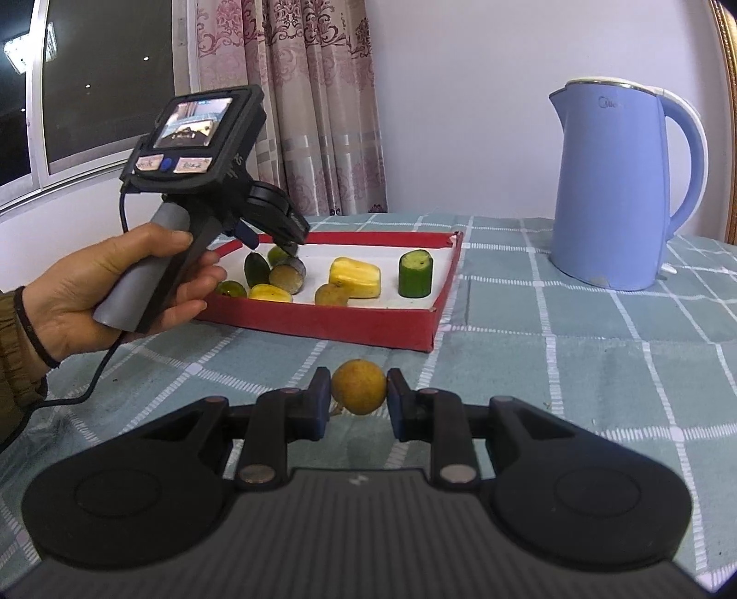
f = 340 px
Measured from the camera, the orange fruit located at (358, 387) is 5 inches away.
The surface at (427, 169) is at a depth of 49 inches.
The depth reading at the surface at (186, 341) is 12 inches.
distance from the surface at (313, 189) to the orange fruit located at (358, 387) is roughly 38 inches
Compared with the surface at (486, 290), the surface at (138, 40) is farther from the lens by 16 inches.
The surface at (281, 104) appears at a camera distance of 36 inches.
